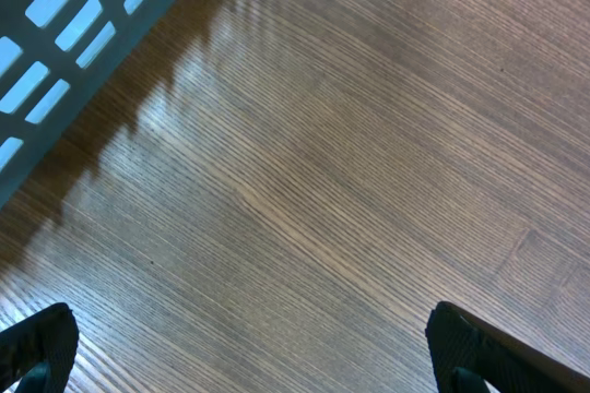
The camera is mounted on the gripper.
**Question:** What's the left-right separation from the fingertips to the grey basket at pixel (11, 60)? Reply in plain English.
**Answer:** Roughly 95 millimeters left.

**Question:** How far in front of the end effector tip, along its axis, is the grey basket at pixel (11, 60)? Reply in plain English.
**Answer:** Looks like 77 millimeters.

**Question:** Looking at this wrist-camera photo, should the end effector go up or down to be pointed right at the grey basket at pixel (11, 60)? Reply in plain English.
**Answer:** Up, in the camera frame.

